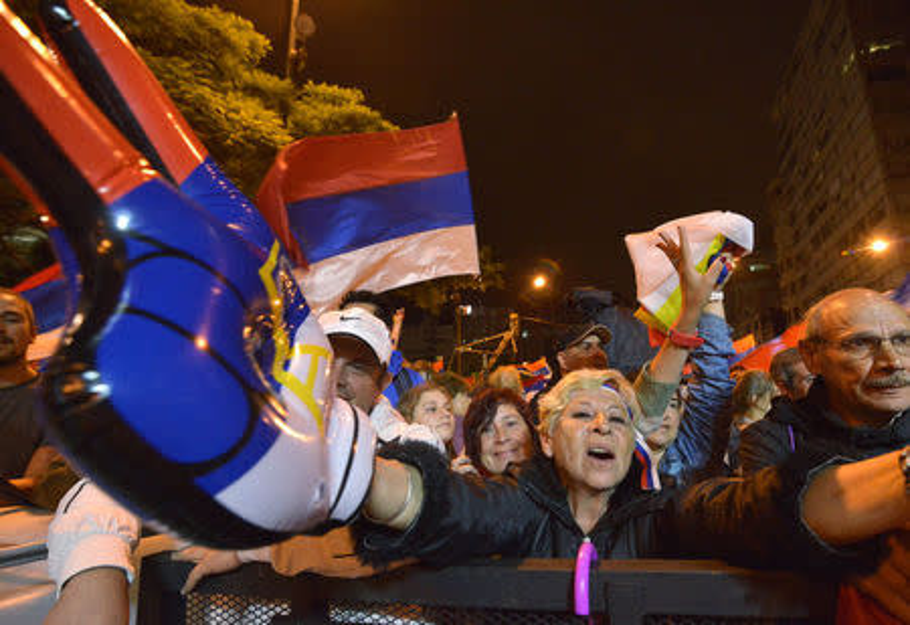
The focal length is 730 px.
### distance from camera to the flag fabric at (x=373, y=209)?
approx. 337.6 centimeters

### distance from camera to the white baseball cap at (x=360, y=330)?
approx. 205.5 centimeters

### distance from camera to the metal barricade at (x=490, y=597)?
approx. 122.0 centimeters

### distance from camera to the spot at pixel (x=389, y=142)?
approx. 344.3 centimeters

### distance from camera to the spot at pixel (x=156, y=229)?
approx. 91.3 centimeters

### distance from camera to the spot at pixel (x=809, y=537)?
approx. 110.7 centimeters

